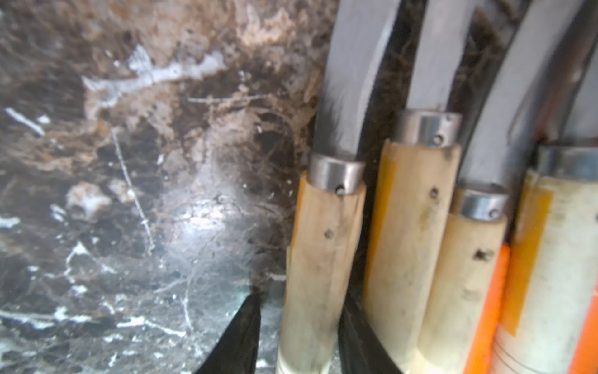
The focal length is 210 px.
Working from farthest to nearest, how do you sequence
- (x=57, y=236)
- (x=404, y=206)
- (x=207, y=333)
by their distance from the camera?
(x=207, y=333) > (x=57, y=236) > (x=404, y=206)

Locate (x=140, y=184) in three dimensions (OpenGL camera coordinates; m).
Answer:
(-0.056, 0.000, -0.074)

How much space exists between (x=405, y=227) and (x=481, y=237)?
0.085 feet

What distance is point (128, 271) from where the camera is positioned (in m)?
0.088

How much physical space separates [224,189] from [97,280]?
0.071 metres

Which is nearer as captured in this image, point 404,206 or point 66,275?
point 404,206

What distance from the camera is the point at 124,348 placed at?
0.106 m

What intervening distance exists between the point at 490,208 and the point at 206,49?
3.77 inches

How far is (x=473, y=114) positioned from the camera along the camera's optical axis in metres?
0.070

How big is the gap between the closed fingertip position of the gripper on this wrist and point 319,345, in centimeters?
2.3

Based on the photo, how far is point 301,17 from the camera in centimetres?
5.9

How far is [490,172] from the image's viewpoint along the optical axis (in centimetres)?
6.7

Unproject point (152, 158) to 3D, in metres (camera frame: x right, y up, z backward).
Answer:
(-0.050, 0.009, -0.071)

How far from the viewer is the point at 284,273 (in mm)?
92

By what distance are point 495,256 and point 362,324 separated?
0.048 meters

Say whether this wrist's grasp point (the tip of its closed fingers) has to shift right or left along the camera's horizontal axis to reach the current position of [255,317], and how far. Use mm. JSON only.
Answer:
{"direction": "left", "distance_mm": 18}

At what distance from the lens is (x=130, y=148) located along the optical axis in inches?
2.75

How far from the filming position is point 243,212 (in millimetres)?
80

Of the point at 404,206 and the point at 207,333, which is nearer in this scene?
the point at 404,206

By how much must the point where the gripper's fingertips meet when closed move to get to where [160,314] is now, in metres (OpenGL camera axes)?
(-0.065, -0.006, -0.003)

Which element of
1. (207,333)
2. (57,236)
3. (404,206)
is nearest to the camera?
(404,206)

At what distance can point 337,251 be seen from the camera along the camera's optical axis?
0.063 meters

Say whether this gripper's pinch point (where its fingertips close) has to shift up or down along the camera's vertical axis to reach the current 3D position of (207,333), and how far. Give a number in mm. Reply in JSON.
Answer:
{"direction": "down", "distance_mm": 18}

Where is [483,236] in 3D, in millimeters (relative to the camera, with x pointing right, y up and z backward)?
(58, -15, -65)

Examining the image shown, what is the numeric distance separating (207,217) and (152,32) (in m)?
0.056

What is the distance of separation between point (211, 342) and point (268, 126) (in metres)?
0.106
